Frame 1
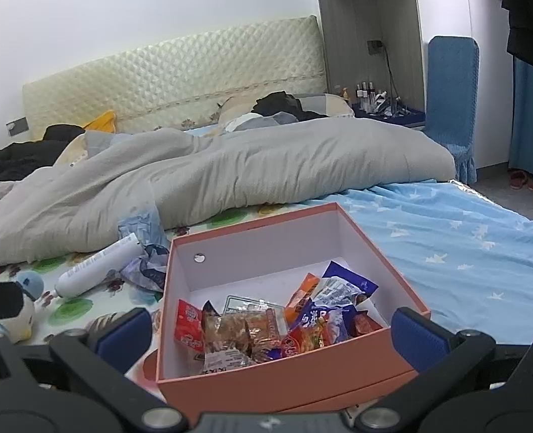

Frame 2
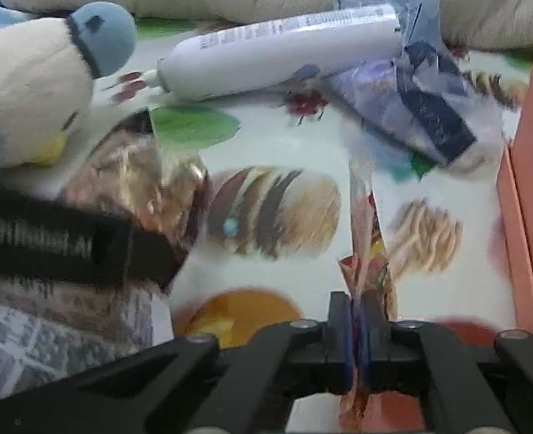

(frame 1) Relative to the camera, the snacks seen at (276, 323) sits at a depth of 54.9 cm.
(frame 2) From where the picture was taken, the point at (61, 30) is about 32.6 cm away.
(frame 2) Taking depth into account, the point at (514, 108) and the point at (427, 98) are 14.3 cm apart.
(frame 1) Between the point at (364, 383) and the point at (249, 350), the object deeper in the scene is the point at (249, 350).
